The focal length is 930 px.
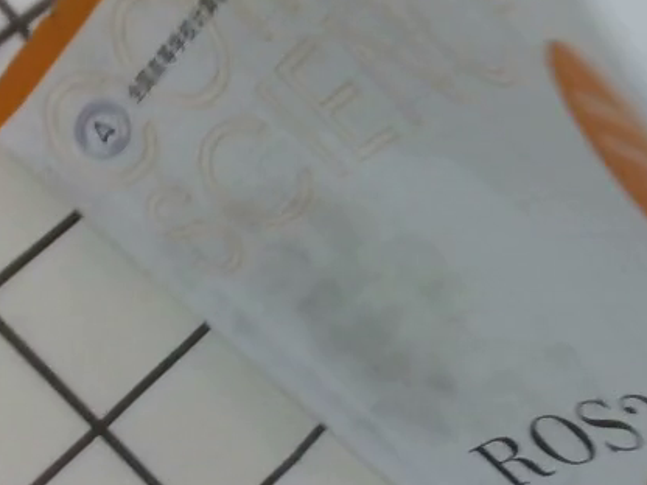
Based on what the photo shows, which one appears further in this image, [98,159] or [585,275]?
[585,275]

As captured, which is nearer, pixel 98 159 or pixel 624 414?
pixel 98 159

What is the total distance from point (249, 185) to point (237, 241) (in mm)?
14

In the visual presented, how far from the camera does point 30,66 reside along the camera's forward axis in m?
0.208

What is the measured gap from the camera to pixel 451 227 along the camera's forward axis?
0.238 m

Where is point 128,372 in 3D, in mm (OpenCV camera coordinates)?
(-47, 31, 223)

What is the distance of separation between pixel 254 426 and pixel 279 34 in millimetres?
96

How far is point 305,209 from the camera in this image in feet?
0.743

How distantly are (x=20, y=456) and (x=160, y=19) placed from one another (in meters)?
0.104

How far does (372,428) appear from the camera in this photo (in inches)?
9.07

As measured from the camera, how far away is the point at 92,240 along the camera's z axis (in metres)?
0.223

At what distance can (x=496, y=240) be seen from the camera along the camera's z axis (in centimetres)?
24.1

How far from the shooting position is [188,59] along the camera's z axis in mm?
219

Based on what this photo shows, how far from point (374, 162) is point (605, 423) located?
0.096 m

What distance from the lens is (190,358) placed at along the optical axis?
9.01 inches

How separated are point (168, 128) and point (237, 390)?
0.218 feet

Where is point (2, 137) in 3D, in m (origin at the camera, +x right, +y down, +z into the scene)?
(-0.069, -0.022, 0.205)

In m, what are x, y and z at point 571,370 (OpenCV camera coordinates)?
(0.067, 0.034, 0.247)

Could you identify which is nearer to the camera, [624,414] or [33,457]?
[33,457]

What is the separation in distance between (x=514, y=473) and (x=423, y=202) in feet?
0.247

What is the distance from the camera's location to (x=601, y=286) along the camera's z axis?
0.823ft
